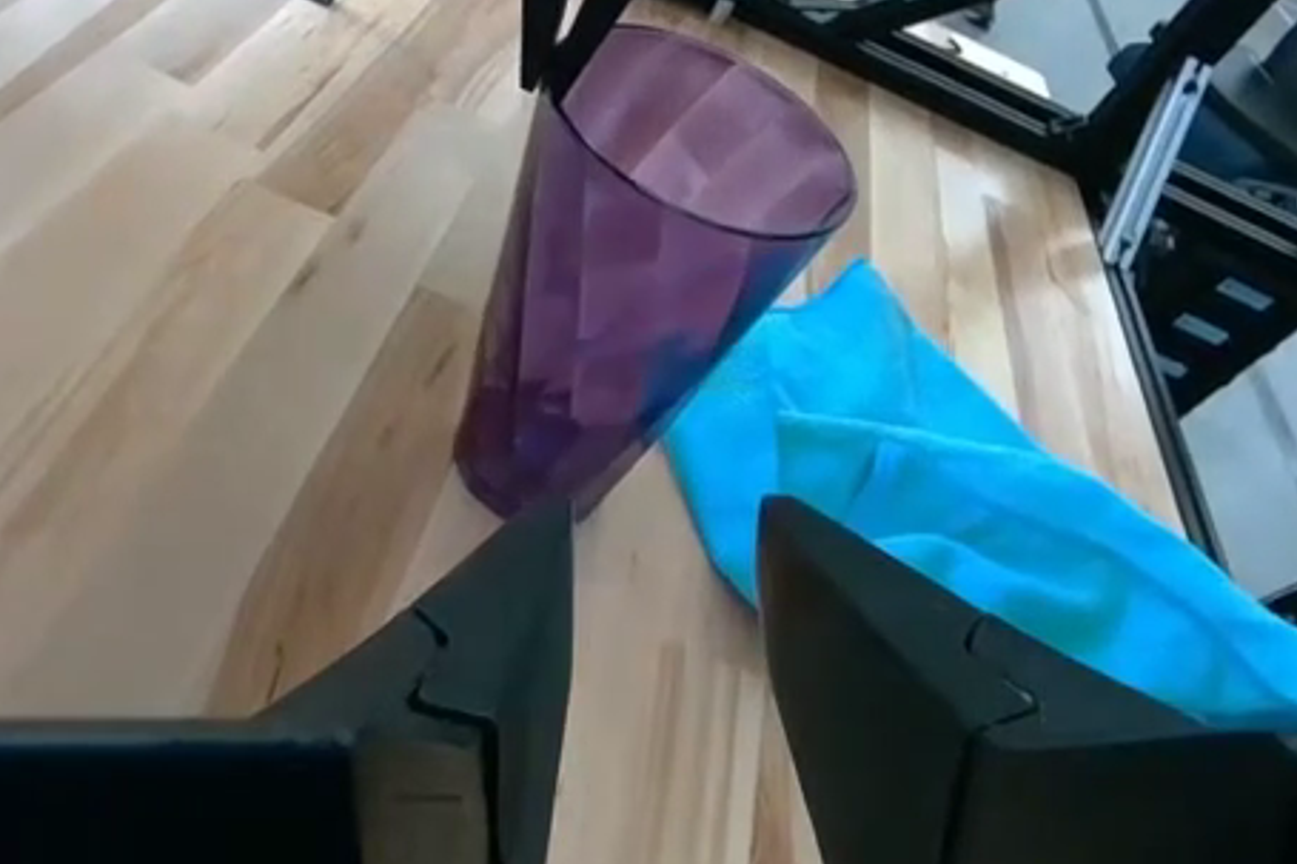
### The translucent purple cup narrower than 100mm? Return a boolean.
true

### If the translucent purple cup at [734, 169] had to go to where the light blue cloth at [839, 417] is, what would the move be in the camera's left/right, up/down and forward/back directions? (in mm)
right 68mm, down 81mm and forward 135mm

